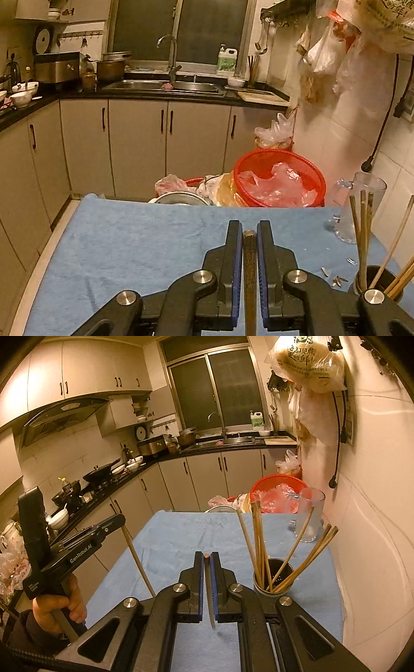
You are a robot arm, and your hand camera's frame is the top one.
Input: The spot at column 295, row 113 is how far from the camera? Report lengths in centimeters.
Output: 125.5 cm from the camera.
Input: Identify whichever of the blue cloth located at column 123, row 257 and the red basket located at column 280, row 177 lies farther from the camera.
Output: The red basket, by depth.
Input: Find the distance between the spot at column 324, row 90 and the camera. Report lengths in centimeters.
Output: The camera is 95.2 cm from the spot at column 324, row 90.
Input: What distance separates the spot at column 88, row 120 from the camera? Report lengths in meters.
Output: Roughly 1.380 m.
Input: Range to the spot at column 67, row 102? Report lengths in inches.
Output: The depth is 51.6 in.
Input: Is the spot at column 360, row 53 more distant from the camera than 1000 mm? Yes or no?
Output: no
